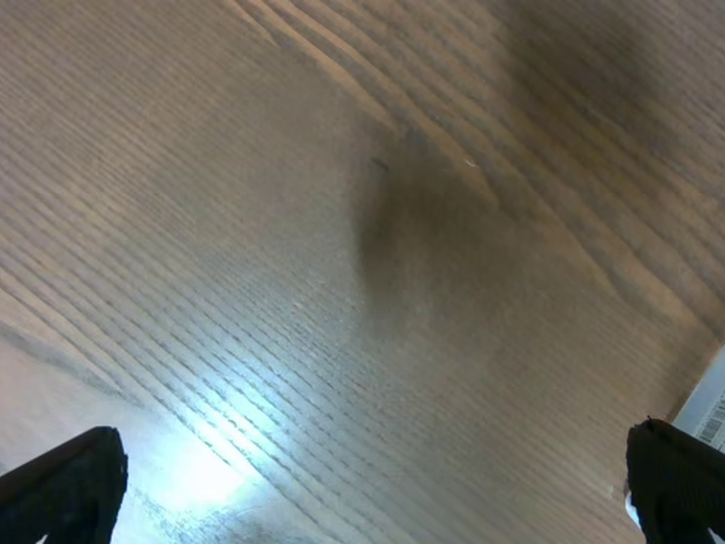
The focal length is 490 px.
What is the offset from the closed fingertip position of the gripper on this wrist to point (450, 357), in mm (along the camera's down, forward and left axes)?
(9, 147, -40)

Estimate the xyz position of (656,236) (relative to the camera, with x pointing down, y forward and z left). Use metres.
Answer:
(-0.018, 0.241, -0.151)

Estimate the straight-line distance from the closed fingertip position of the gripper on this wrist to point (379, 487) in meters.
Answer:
0.16

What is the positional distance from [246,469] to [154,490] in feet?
0.15

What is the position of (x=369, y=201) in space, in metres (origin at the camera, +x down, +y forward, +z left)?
(-0.035, 0.244, -0.004)

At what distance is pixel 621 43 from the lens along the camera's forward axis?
24.3cm

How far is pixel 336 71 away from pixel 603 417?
0.722 ft

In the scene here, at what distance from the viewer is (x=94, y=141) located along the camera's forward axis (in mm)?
246

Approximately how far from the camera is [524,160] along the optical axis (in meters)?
0.24

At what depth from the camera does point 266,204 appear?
0.24 metres

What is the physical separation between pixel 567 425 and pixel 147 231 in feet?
0.75

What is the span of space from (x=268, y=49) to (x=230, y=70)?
0.02 metres

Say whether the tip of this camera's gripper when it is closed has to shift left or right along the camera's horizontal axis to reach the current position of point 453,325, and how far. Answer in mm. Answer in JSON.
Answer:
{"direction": "right", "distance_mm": 41}

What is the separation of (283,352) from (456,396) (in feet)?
0.29

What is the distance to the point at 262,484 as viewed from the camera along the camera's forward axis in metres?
0.24

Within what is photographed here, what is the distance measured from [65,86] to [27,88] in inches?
0.71

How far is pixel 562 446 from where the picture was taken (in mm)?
241

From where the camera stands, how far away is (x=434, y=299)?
243mm

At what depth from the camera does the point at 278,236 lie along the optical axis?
9.61 inches

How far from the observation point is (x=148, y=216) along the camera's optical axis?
24.5 cm

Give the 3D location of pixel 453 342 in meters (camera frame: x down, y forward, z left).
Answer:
(0.035, 0.242, -0.046)

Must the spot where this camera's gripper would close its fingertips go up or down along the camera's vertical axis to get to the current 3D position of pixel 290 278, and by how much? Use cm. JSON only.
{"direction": "up", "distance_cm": 3.1}
